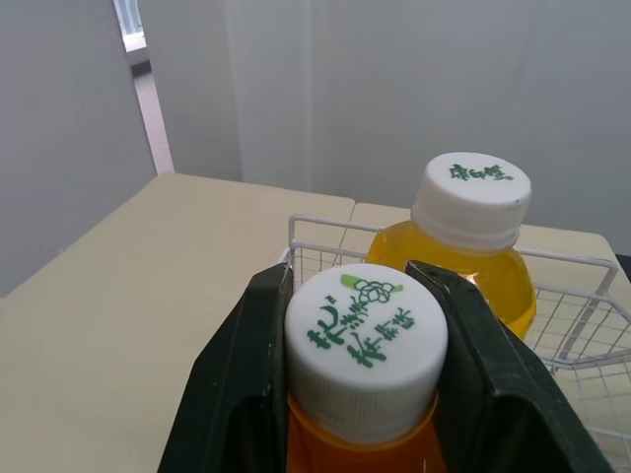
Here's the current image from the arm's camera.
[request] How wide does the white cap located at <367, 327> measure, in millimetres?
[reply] Looks like 28 mm.
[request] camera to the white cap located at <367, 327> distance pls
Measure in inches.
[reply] It's about 2.8 in away.
